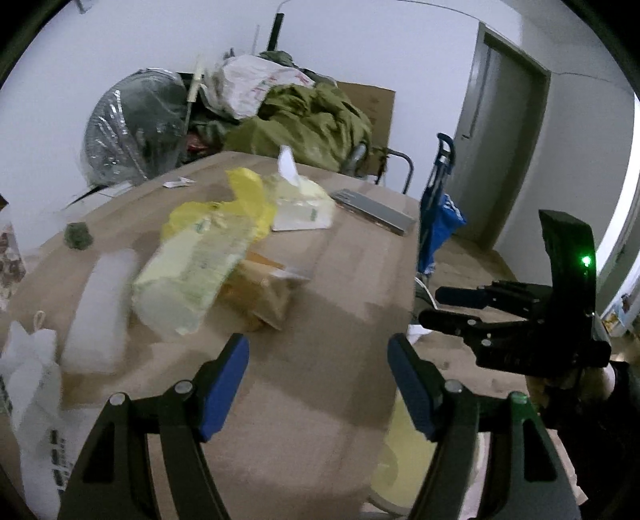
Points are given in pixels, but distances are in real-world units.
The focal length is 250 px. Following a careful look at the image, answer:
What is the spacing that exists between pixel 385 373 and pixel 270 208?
0.759ft

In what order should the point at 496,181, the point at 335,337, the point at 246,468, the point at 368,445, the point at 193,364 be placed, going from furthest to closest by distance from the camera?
1. the point at 496,181
2. the point at 335,337
3. the point at 193,364
4. the point at 368,445
5. the point at 246,468

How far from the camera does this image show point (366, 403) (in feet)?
0.59

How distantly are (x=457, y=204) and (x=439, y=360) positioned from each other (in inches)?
70.76

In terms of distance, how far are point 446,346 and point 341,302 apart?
117.1cm

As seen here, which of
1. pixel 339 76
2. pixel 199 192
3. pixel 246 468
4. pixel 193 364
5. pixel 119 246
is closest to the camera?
pixel 246 468

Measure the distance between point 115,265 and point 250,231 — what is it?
176mm

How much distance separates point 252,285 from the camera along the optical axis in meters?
0.21

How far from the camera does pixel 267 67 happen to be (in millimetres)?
703

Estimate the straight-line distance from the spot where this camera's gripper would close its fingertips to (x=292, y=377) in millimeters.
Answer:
79

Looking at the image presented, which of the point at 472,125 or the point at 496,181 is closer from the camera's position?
the point at 472,125

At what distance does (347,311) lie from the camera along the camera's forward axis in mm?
254

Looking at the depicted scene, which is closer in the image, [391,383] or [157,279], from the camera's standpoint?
[157,279]

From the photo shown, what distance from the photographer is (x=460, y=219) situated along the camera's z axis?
1137 millimetres

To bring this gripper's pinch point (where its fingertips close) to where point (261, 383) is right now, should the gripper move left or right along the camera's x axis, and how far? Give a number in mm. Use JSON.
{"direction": "left", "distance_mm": 43}

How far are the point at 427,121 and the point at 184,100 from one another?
173.1cm

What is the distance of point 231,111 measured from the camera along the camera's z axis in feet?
2.19

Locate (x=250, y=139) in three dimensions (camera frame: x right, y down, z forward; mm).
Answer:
(-200, -405, 648)

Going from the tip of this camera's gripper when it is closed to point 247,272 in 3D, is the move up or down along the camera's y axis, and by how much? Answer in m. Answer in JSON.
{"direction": "up", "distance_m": 0.035}

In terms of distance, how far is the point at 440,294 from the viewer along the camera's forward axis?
0.23m

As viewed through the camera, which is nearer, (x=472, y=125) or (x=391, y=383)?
(x=391, y=383)

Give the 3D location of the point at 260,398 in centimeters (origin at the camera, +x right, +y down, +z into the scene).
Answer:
(-4.3, 9.7, 16.8)

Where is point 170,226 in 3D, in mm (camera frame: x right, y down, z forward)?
(-156, -49, 226)

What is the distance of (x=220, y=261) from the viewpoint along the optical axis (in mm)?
182

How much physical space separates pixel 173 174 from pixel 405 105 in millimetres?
1766

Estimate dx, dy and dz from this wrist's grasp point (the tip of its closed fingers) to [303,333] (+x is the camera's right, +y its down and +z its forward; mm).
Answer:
(-11, 22, 94)

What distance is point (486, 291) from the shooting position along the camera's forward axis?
0.647ft
